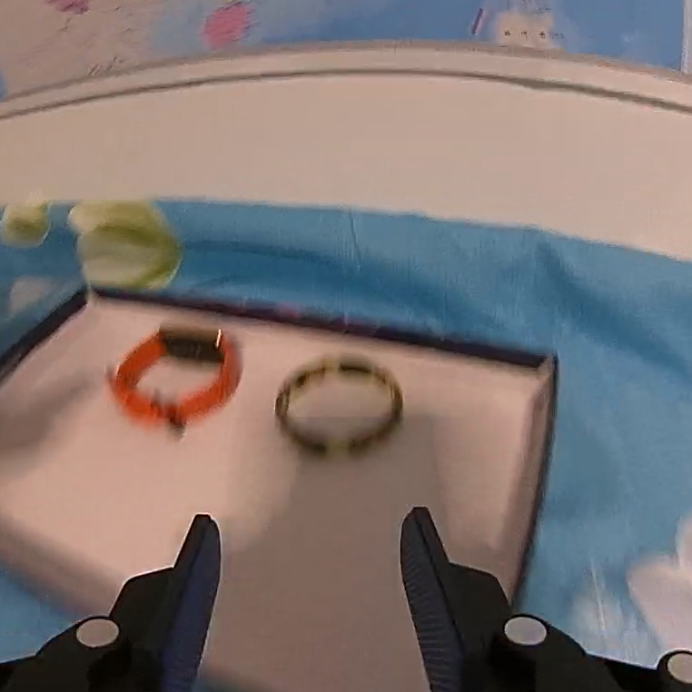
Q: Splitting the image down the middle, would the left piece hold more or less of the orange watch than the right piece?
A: more
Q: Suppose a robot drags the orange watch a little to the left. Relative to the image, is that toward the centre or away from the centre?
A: away from the centre
